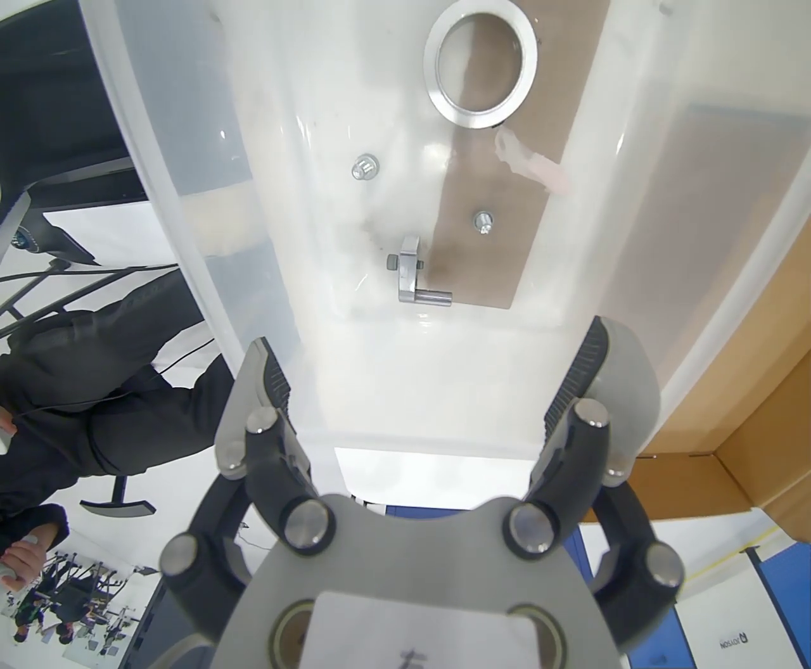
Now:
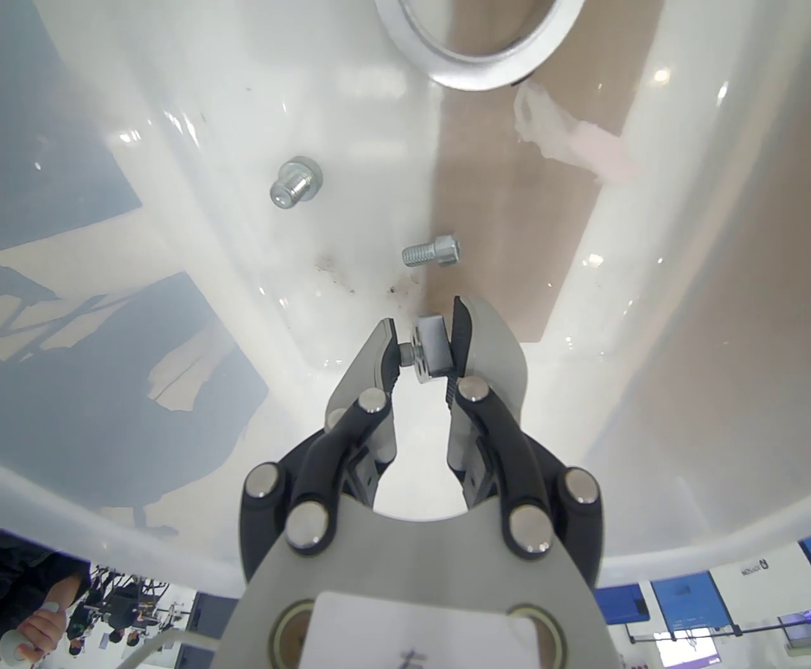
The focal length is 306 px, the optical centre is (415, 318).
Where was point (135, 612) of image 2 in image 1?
[85, 608]
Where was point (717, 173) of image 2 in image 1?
[626, 193]
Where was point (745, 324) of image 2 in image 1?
[645, 296]
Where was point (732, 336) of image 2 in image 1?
[638, 306]
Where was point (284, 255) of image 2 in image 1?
[342, 217]
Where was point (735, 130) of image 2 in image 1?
[636, 166]
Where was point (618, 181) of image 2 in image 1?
[559, 193]
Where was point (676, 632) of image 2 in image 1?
out of view
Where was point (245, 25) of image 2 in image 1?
[352, 78]
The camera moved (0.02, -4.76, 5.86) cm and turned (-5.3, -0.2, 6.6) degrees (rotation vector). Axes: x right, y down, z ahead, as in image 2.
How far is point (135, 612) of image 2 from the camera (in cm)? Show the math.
Match in image 1: (85, 608)
Lens distortion: too large to triangulate
Estimated depth ≈ 369.9 cm
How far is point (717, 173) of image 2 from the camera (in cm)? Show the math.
Match in image 1: (626, 193)
Lens distortion: too large to triangulate
Estimated depth ≈ 11.0 cm
